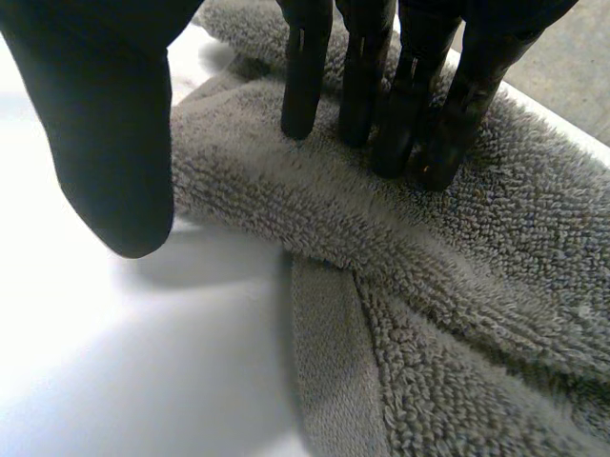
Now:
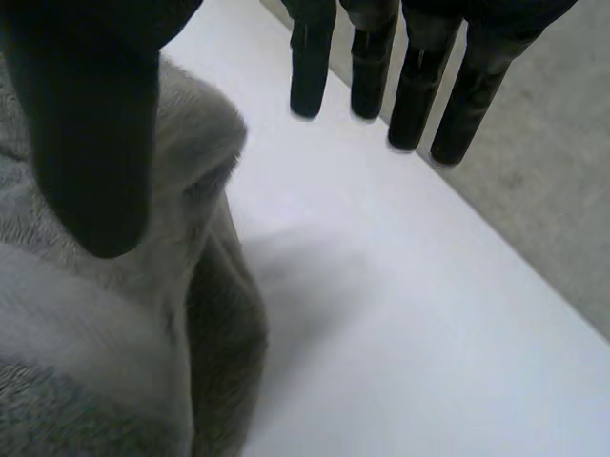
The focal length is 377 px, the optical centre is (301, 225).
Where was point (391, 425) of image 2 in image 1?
out of view
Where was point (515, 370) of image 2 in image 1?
out of view
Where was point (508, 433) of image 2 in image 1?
out of view
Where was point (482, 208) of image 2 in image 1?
out of view
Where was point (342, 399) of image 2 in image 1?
out of view
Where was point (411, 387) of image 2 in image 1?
out of view
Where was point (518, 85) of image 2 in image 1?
out of view
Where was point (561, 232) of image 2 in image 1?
out of view
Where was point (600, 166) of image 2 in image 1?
out of view
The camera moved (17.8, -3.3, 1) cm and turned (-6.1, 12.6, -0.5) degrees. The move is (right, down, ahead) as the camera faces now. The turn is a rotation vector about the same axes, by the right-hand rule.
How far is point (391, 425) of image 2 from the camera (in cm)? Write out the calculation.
Same point in image 1: out of view, so can't triangulate
Estimated depth ≈ 34.0 cm
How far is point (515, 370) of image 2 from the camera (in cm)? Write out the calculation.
Same point in image 1: out of view, so can't triangulate
Estimated depth ≈ 42.8 cm
